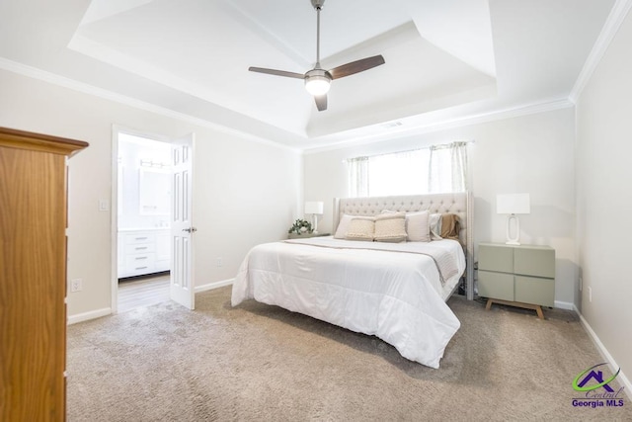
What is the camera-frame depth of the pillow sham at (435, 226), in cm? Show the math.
Edge pixels: (435, 213), (435, 240)
Physical size parallel to the image plane ≈ 36.4 cm
Size in the image = 240 - 213 = 27 px
Focal length ≈ 280 px
Distance = focal length · physical size / size in the image = 280 · 36.4 / 27 = 377.5 cm
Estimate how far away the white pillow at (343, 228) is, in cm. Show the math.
Edge pixels: (348, 214), (338, 238)
Physical size parallel to the image plane ≈ 39.6 cm
Size in the image = √((348 - 338)² + (238 - 214)²) = 26 px
Distance = focal length · physical size / size in the image = 280 · 39.6 / 26 = 426.5 cm
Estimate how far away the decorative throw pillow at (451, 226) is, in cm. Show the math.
Edge pixels: (450, 213), (450, 238)
Physical size parallel to the image plane ≈ 34.4 cm
Size in the image = 238 - 213 = 25 px
Distance = focal length · physical size / size in the image = 280 · 34.4 / 25 = 385.3 cm
